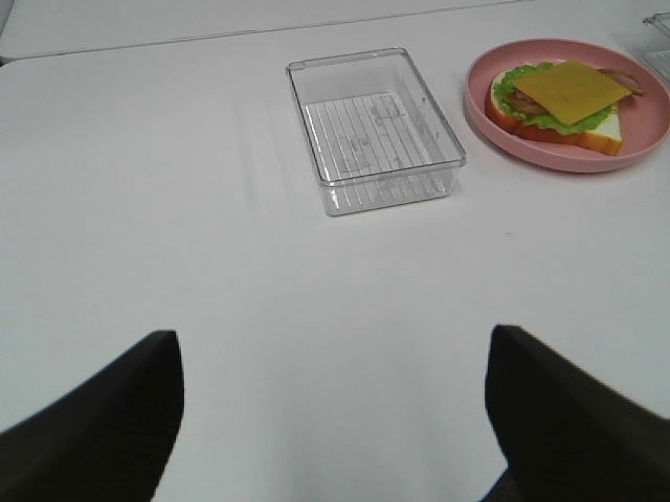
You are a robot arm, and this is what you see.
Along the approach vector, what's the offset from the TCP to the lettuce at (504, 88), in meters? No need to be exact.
0.39 m more.

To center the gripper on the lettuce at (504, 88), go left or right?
The lettuce at (504, 88)? right.

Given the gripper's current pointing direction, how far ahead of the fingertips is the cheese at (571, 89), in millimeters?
Looks like 370 mm.

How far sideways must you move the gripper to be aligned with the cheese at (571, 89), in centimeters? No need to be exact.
Should be 22 cm to the right.

